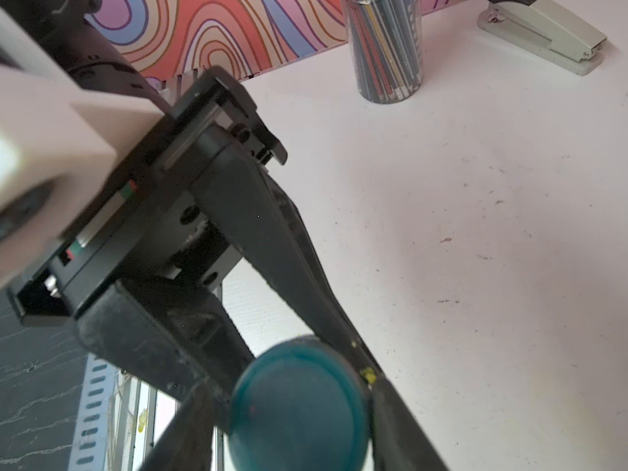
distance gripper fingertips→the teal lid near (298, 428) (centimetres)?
Approx. 0.7 cm
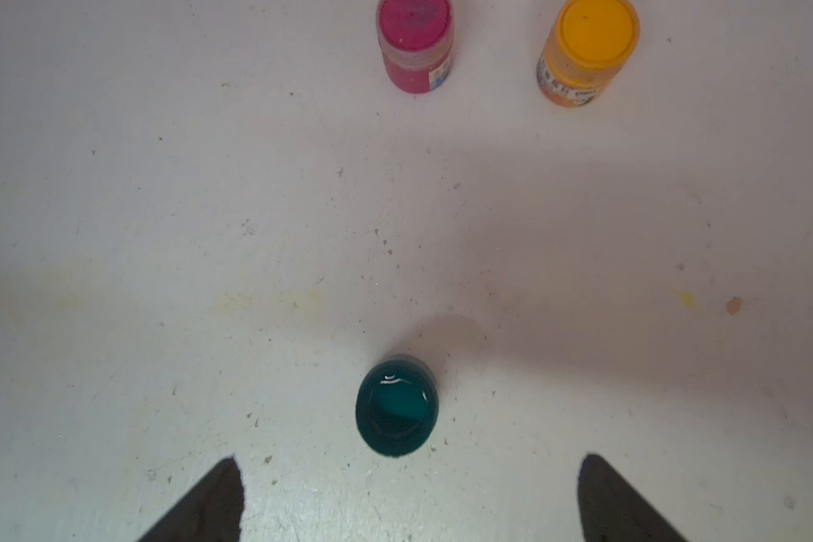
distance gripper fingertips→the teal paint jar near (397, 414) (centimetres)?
Approx. 6.2 cm
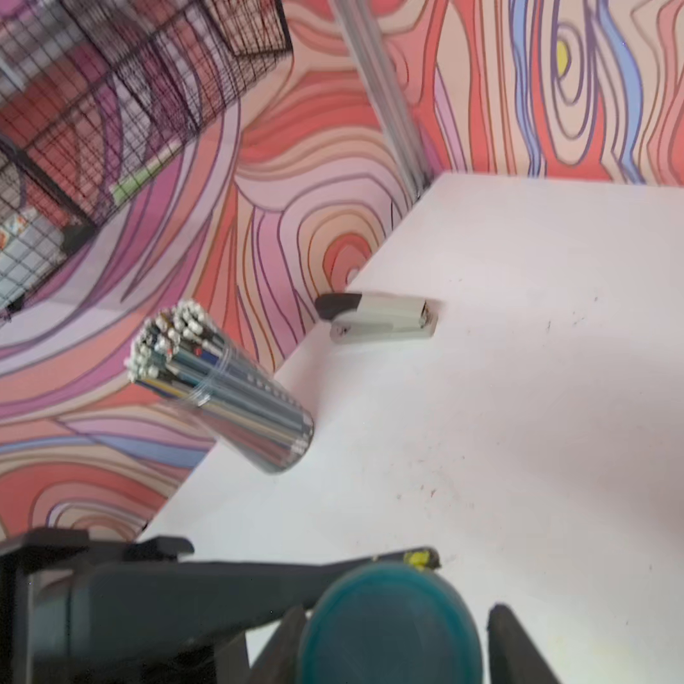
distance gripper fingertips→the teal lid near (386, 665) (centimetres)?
Approx. 2.1 cm
